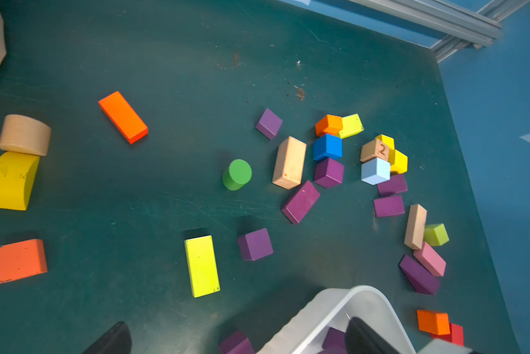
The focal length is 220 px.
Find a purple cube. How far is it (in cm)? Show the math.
Position in the image: (330, 170)
Opposite edges: (327, 187), (331, 158)
Span in the image = √((331 − 327)² + (187 − 158)²) = 29 px
Real span ≈ 4.2 cm
Depth = focal length × real span ÷ span in the image = 220 × 4.2 ÷ 29 = 31.9 cm
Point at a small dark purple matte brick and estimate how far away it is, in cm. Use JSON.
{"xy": [426, 283], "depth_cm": 35.3}
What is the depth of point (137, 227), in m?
0.237
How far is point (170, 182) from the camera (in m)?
0.257
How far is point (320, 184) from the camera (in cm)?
33.2
